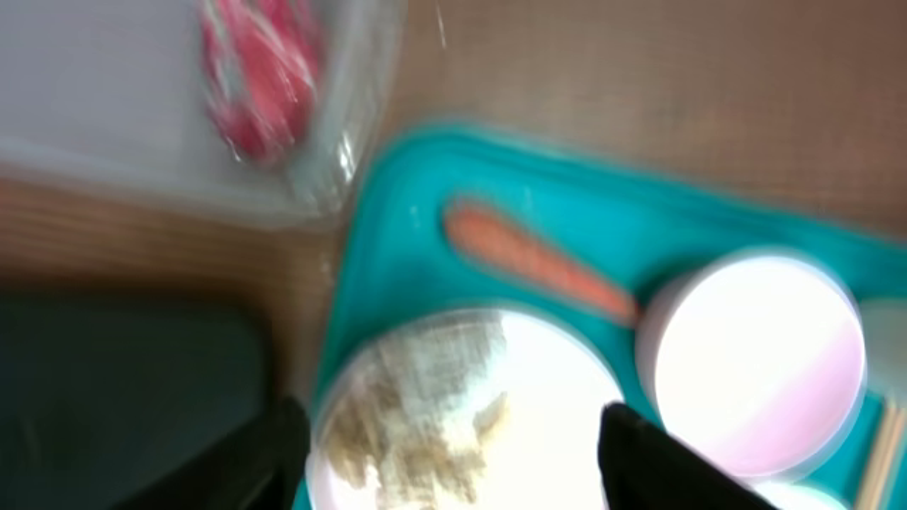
Say someone nudges the red shiny snack wrapper at [260, 33] straight toward the middle of the picture. Would it slide right or left?
[1] right
[2] left
-> 1
If you read the image row by row starting at the top edge, which of the orange carrot at [486, 235] or the red shiny snack wrapper at [260, 33] comes up first?
[1] the red shiny snack wrapper
[2] the orange carrot
-> 1
If a pointer landed on the red shiny snack wrapper at [260, 33] when it was meant for the orange carrot at [486, 235], which direction would correct it, left or right?
[1] left
[2] right
-> 2
